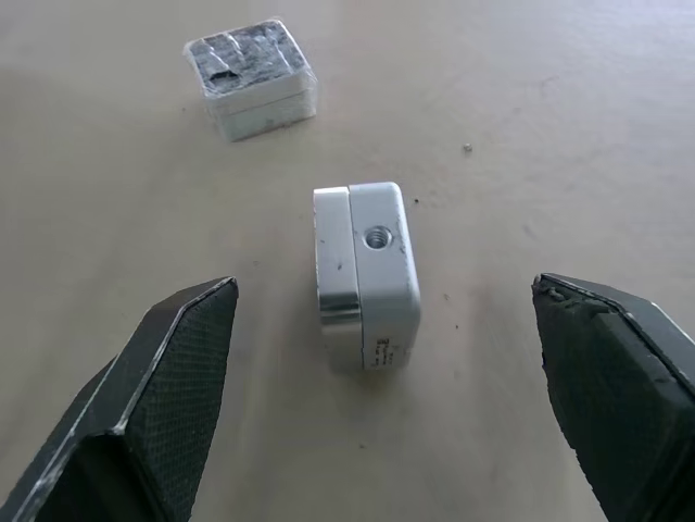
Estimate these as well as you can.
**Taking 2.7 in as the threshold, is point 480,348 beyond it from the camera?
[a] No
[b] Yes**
b

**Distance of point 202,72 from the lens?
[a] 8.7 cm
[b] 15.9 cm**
b

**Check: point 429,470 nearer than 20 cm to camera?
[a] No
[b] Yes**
b

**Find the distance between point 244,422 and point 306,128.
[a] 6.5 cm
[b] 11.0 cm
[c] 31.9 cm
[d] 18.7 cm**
b

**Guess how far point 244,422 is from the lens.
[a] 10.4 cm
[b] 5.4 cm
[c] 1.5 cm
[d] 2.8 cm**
a

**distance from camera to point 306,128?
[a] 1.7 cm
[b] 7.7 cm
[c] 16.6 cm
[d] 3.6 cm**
c

